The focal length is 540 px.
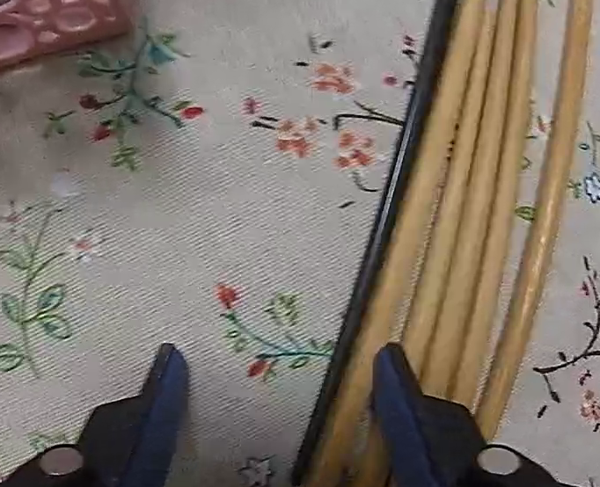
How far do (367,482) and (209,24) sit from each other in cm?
12.8

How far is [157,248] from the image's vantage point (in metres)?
0.131

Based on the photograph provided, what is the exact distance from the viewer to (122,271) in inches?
5.09

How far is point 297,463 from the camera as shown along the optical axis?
0.128 m

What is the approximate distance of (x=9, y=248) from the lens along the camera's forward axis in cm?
12.6

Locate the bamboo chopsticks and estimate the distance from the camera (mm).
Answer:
[469, 180], 137 mm

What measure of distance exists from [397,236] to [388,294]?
0.049 ft

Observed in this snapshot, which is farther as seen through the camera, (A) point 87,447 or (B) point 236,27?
(B) point 236,27

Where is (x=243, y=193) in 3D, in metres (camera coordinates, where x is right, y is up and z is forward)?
(-0.014, 0.012, 0.134)

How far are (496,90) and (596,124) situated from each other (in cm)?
4.0

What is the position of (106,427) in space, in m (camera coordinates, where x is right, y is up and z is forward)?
(-0.034, -0.033, 0.089)

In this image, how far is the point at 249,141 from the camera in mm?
136

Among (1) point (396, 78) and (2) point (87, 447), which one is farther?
(1) point (396, 78)

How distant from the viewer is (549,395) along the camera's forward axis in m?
0.138

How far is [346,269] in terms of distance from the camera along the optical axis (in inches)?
5.33

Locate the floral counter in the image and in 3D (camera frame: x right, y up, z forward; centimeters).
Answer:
[20,224], at (-7.2, 0.5, 12.7)

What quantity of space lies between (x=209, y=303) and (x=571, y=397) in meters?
0.105

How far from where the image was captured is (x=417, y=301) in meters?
0.133
